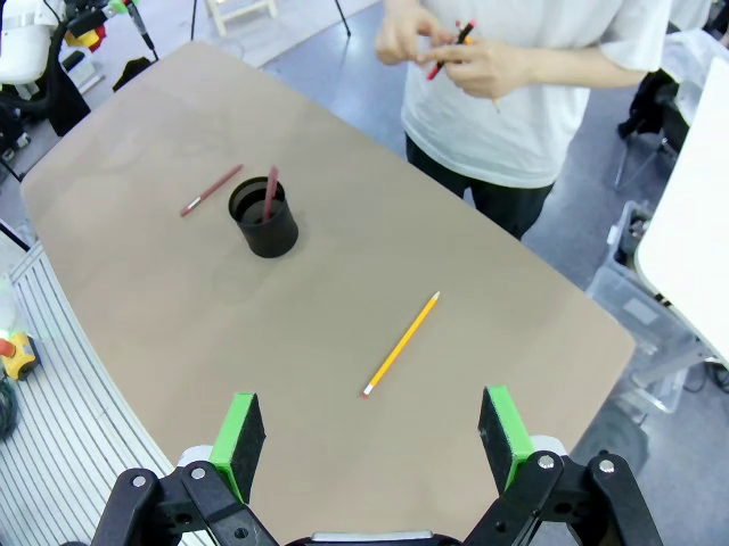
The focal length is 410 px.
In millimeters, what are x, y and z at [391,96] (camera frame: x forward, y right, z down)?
(2044, 137, -988)

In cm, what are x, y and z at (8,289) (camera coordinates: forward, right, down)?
(76.1, -89.8, 1.9)

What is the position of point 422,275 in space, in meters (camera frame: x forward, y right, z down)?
(0.600, 0.083, -0.009)

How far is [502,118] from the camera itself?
2.164ft

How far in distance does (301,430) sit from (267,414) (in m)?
0.052

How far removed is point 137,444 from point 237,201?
18.93 inches

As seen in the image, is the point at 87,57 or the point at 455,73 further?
the point at 87,57

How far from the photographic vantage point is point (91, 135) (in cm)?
77.5

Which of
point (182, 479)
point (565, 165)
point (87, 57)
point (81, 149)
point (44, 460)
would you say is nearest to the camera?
point (182, 479)

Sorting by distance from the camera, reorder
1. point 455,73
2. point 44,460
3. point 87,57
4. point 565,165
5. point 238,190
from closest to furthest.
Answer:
point 455,73 < point 238,190 < point 44,460 < point 565,165 < point 87,57

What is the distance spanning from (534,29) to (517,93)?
0.127 metres

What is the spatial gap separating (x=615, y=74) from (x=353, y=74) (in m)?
1.896

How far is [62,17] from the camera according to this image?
422mm

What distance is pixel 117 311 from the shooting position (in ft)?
1.965

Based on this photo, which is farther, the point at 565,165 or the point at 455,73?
the point at 565,165

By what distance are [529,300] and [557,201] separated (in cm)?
135.1

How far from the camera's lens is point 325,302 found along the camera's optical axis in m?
0.591

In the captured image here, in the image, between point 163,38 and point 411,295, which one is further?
point 163,38

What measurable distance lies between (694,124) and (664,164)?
53.92 inches

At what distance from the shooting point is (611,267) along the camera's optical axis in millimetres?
1430

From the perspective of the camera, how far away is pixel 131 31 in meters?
2.599

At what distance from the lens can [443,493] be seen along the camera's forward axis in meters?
0.477

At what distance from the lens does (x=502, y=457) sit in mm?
108
